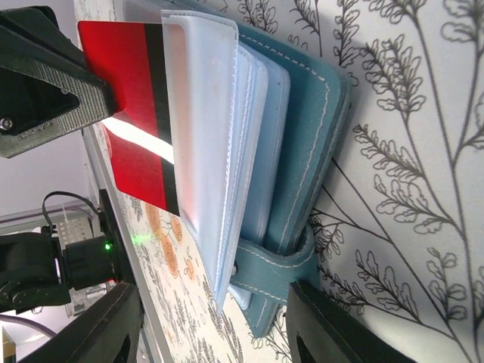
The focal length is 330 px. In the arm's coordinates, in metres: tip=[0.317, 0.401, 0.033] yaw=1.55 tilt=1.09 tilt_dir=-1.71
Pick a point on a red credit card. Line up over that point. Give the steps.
Red credit card: at (121, 44)
Where the gripper would land: (260, 284)
Gap right in the image ≈ -0.069 m
Gap up in the image ≈ 0.074 m
Image right, in the arm's axes = (cos(yaw), sin(yaw)) = (cos(1.55), sin(1.55)) = (0.021, 1.000)
Image up, in the arm's axes = (-sin(yaw), cos(yaw)) = (-1.000, 0.021)
Move = gap right × image right + gap up × image up = -0.069 × (0.021, 1.000) + 0.074 × (-1.000, 0.021) = (-0.075, -0.067) m
Target = tip + move = (0.317, 0.401) + (-0.075, -0.067) = (0.242, 0.334) m
Distance to move = √((-0.075)² + (-0.067)²) = 0.101 m
Lined up already (within 0.02 m)? 0.101 ≥ 0.02, so no
